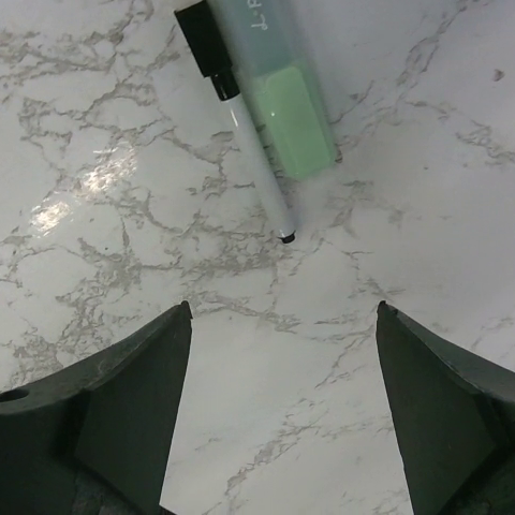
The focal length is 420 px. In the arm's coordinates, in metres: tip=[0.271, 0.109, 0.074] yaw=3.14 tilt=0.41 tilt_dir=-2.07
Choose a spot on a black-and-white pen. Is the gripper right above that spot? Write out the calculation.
Black-and-white pen: pixel (195, 18)
Going straight down, the gripper lands at: (255, 237)
Offset right in the image ≈ -0.019 m
Offset up in the image ≈ 0.093 m
Image right, in the arm's axes = (cos(yaw), sin(yaw)) = (cos(3.14), sin(3.14)) = (-1.000, 0.002)
Image up, in the arm's axes = (-sin(yaw), cos(yaw)) = (-0.002, -1.000)
Move = offset right × image right + offset up × image up = -0.019 × (-1.000, 0.002) + 0.093 × (-0.002, -1.000) = (0.019, -0.093) m
Goal = tip + move = (0.271, 0.109) + (0.019, -0.093) = (0.290, 0.016) m
Length of the move = √(0.019² + (-0.093)²) = 0.095 m
Lined up (within 0.02 m)? 0.095 ≥ 0.02, so no
